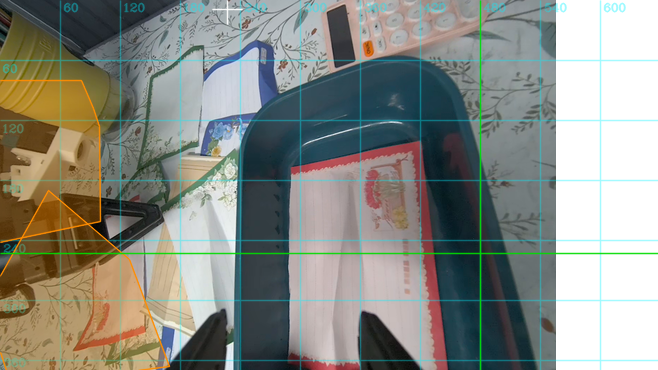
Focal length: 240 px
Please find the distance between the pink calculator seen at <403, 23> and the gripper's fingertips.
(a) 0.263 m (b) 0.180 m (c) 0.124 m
(a)
